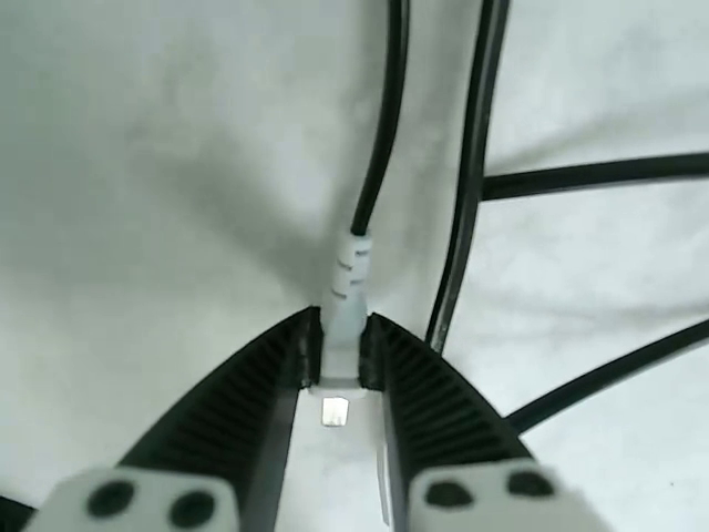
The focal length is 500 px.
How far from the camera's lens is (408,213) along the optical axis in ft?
0.38

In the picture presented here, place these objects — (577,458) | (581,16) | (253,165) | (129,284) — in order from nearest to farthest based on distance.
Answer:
(581,16)
(253,165)
(129,284)
(577,458)

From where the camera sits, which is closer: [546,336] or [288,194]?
[288,194]

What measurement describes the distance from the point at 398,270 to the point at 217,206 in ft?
0.15

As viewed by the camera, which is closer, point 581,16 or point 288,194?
point 581,16

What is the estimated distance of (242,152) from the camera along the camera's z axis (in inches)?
4.22

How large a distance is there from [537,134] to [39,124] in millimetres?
103

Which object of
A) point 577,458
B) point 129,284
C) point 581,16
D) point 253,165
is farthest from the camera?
point 577,458

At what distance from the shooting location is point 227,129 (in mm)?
104

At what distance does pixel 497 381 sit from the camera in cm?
14.8

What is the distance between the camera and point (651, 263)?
11.8 cm

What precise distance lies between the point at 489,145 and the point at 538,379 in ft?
0.25

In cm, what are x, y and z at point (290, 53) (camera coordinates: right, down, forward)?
(-1.1, -3.9, 9.5)

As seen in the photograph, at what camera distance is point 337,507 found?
7.81 inches

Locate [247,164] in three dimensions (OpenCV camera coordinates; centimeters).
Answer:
(-2.2, -2.1, 10.9)

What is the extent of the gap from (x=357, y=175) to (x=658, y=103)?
0.195 feet

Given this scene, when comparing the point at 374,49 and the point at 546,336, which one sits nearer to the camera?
the point at 374,49

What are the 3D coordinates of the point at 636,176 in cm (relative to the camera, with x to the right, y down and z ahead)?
(5.8, -1.7, 10.2)

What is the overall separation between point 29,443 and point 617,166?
0.679 ft

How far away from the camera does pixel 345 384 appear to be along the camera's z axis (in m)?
0.12

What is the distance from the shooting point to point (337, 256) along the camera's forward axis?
0.12m

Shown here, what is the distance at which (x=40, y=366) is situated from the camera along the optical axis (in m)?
0.15
